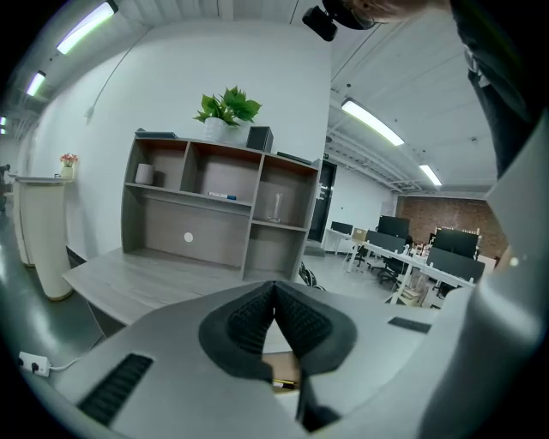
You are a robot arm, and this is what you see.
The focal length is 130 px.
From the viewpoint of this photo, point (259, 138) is 19in away.
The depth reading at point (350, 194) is 138in.
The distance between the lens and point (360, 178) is 138in.
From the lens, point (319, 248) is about 136in away.
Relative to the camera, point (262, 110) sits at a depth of 22in.
